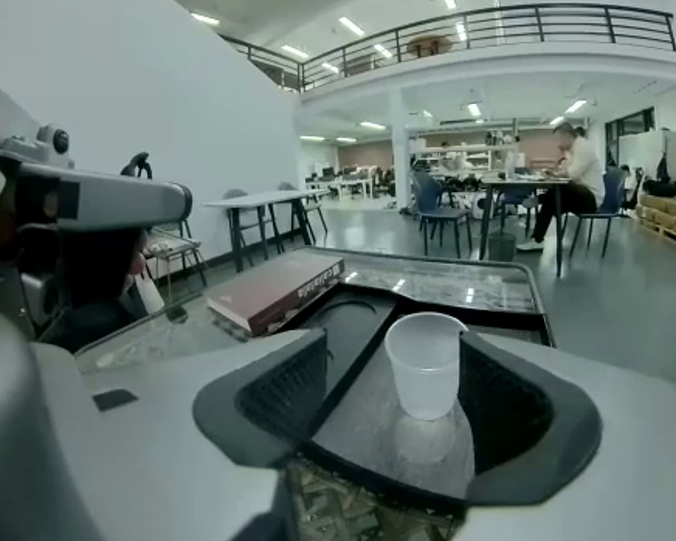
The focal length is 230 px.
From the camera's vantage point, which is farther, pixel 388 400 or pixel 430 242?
pixel 430 242

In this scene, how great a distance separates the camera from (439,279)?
0.431 m

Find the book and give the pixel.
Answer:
[273, 290]

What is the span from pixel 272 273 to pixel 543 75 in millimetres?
4511

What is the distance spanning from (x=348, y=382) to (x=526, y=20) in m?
5.151

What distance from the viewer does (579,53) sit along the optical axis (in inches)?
50.20

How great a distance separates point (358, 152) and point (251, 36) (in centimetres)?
469.4

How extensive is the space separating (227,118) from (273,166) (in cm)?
85.6

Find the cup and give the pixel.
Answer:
(427, 365)

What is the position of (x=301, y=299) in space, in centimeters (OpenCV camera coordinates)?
(-6.3, 5.1, 41.9)

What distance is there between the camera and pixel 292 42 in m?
5.186

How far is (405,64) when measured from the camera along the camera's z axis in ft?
9.330

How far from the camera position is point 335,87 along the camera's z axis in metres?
3.766

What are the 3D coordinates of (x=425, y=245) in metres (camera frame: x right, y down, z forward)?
(0.824, -0.219, 2.110)

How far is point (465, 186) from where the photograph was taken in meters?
3.418

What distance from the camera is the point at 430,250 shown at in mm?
2240

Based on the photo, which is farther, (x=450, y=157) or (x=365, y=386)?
(x=450, y=157)

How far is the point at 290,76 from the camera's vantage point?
14.540 ft

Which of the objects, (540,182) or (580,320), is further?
(540,182)
